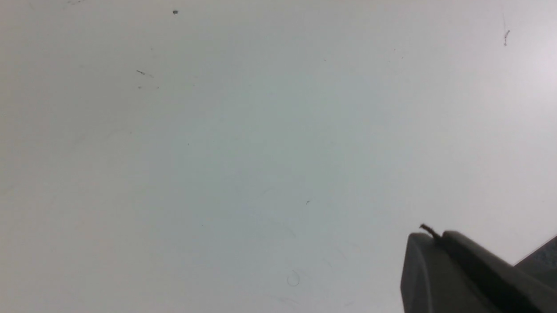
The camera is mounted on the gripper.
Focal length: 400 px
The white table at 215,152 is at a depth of 34 cm.
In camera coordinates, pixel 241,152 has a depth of 35 cm.
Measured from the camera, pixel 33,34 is 34 cm away.
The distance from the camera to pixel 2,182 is 32 cm.
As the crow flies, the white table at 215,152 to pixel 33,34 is 18 cm.
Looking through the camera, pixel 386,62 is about 38 cm away.
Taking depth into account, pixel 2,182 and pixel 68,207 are 5 cm apart.
